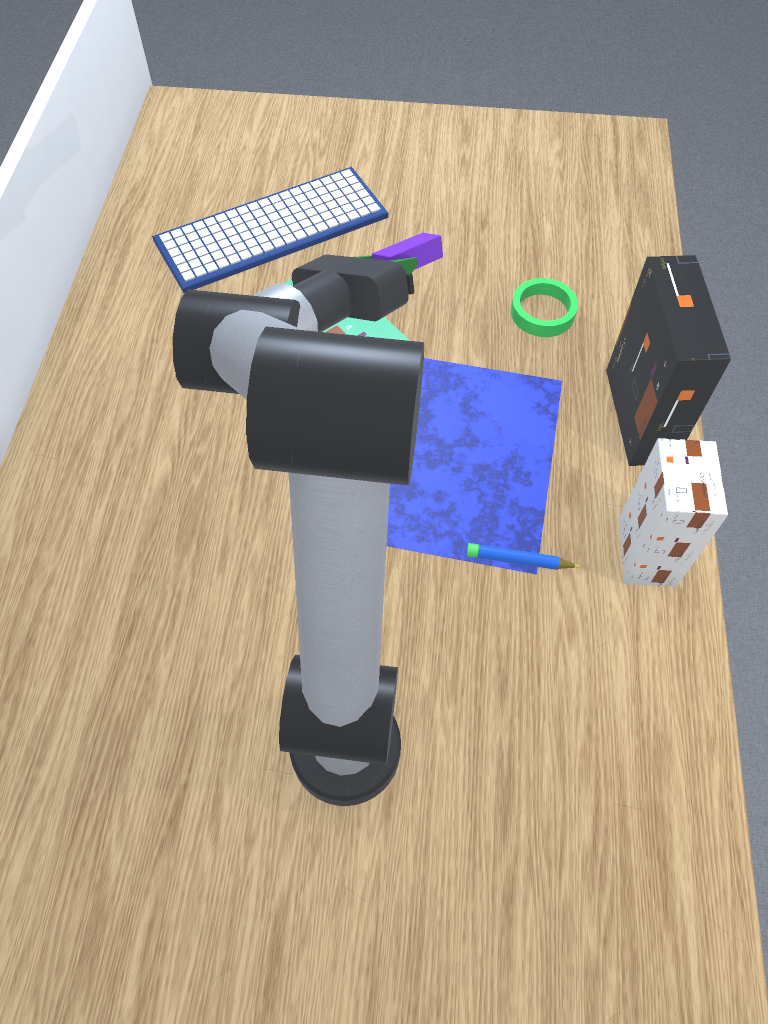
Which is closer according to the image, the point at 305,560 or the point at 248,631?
the point at 305,560

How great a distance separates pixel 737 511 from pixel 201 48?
7.627 feet

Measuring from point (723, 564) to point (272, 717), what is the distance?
128.2cm

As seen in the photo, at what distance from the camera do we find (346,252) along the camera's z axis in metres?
1.34

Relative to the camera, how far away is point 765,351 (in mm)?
2190

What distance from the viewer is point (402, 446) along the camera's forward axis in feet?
1.65

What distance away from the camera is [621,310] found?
1276 millimetres

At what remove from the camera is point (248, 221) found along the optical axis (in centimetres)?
135.0

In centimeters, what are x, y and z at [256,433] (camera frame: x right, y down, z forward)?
(-7.7, -4.8, 51.0)

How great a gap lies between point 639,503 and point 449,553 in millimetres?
239

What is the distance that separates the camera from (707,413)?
208.8 cm

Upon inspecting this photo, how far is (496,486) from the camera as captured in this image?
111.6cm

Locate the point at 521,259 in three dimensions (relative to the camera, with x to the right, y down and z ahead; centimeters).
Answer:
(21.8, -40.0, 133.0)

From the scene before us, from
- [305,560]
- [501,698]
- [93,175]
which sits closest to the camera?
[305,560]

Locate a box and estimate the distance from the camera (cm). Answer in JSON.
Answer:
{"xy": [665, 355], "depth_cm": 98.3}

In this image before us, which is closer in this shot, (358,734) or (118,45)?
(358,734)

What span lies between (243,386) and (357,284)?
0.26 meters

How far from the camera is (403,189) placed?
141.3 centimetres

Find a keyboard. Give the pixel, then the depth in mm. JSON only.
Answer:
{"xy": [268, 228], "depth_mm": 1339}
